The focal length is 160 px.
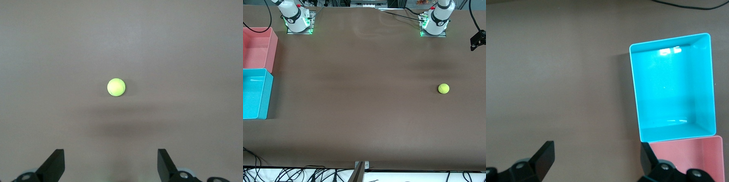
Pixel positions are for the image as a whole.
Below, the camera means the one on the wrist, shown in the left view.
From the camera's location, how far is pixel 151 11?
563 millimetres

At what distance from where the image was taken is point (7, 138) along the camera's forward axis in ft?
2.224

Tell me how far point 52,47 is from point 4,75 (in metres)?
0.234

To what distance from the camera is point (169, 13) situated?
0.560 m

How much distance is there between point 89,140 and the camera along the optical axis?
0.656 metres

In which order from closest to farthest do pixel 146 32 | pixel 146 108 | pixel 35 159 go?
pixel 146 32 < pixel 146 108 < pixel 35 159

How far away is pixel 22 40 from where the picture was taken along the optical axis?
0.607 m

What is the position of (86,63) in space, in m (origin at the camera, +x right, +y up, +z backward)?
(-0.134, 0.105, -0.607)

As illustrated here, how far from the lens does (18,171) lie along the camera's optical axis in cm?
70.0

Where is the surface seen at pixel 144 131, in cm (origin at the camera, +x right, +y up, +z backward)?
(9.2, -16.4, -63.6)

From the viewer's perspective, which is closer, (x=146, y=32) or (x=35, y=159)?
(x=146, y=32)

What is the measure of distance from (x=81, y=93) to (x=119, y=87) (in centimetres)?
16.2

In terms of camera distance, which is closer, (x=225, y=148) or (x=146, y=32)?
(x=146, y=32)

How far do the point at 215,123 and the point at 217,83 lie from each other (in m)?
0.158

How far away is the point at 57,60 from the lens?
0.611 m

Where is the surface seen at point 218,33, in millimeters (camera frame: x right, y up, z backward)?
(346, 206, -561)

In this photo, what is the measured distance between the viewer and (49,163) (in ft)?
0.402

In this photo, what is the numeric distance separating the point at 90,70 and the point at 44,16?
0.262 m

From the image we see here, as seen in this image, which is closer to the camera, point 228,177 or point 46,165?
point 46,165

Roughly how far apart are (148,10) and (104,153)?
58.4 cm

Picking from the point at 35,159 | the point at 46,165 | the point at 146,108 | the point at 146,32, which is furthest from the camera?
the point at 35,159

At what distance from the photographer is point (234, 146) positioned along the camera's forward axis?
624 millimetres

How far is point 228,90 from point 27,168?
90.0 cm
